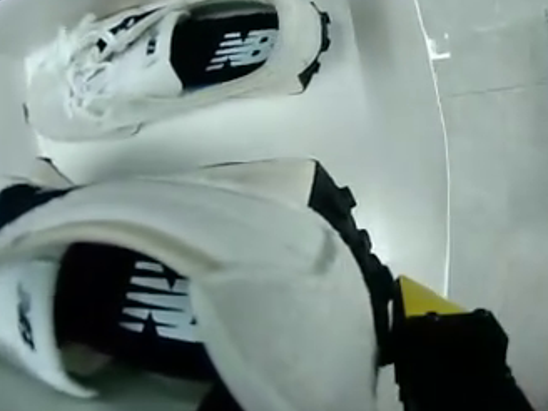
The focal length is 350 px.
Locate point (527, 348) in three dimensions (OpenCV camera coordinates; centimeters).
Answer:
(127.0, 83.9, 141.8)

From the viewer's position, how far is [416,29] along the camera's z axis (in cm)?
15.3

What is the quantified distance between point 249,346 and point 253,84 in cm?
18.3

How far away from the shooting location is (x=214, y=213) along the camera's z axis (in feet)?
0.313

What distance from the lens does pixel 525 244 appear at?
3.908 ft

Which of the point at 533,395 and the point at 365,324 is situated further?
the point at 533,395

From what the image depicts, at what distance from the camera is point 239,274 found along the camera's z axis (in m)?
0.082

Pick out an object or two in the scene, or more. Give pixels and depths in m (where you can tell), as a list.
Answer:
- white shoebox (398, 64): 0.174 m
- shoe (137, 314)

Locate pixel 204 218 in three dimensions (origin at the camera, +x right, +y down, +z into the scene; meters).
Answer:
(-0.019, 0.004, 0.093)

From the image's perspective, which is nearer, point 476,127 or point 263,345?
point 263,345

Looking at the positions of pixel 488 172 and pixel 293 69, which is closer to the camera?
pixel 293 69

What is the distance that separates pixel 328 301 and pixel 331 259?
0.013 metres

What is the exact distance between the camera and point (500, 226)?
45.83 inches

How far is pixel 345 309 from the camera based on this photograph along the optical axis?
85 mm

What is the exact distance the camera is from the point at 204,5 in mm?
217

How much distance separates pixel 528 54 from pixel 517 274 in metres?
0.939

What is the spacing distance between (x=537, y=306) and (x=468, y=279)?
0.514 meters

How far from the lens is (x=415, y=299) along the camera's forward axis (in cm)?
9.6
